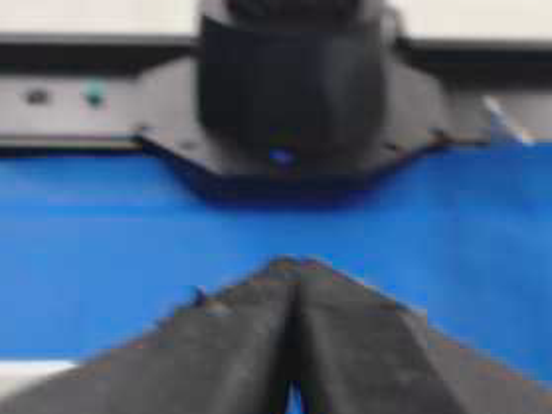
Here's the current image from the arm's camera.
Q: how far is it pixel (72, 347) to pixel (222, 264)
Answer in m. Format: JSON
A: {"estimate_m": 0.10}
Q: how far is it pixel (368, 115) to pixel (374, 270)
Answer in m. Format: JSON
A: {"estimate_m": 0.11}
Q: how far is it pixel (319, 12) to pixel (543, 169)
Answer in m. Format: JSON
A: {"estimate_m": 0.17}
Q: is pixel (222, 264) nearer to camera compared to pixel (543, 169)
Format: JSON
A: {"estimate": true}
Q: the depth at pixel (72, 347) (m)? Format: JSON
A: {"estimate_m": 0.60}
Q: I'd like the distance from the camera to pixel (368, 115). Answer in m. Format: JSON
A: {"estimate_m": 0.74}
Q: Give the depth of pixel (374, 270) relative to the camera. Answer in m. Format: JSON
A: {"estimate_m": 0.67}
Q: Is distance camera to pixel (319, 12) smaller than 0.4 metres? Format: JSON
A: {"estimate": false}
